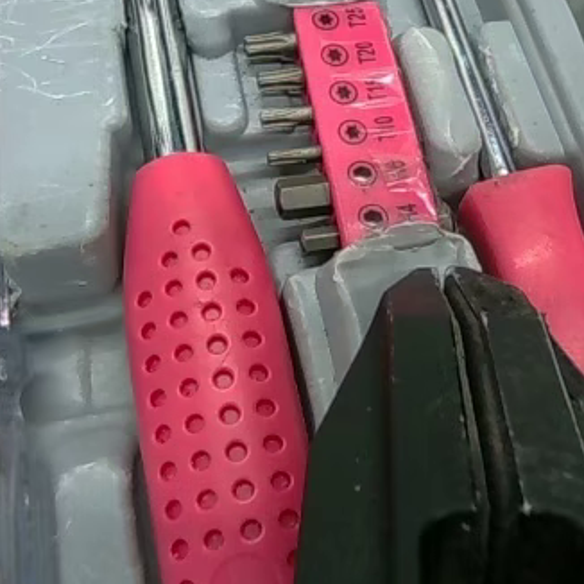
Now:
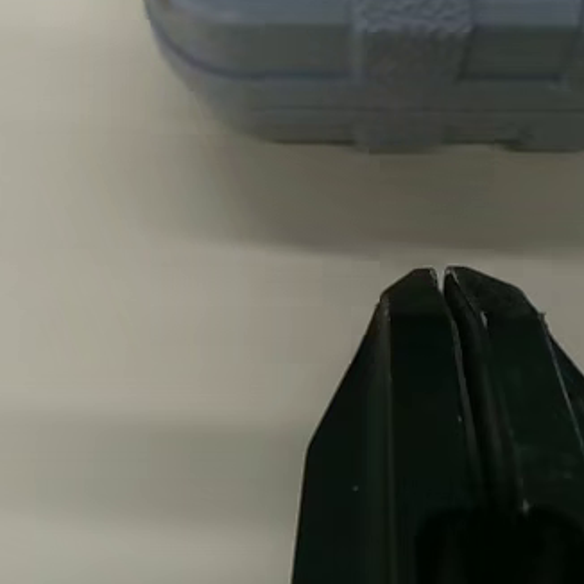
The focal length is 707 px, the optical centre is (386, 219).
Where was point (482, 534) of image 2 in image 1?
on the gripper
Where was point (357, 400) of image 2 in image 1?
on the gripper
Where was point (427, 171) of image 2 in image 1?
out of view
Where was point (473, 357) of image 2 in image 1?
on the gripper
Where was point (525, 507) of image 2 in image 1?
on the gripper
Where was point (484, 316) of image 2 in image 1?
on the gripper
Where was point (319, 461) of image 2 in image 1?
on the gripper
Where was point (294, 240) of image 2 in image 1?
out of view
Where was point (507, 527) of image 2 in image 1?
on the gripper
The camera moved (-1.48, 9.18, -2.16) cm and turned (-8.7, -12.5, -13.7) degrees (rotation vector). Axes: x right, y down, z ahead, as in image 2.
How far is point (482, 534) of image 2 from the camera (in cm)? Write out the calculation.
Match in image 1: it moves with the camera, so can't triangulate
Depth ≈ 5.7 cm
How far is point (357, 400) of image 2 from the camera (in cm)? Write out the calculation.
Match in image 1: it moves with the camera, so can't triangulate
Depth ≈ 7.0 cm
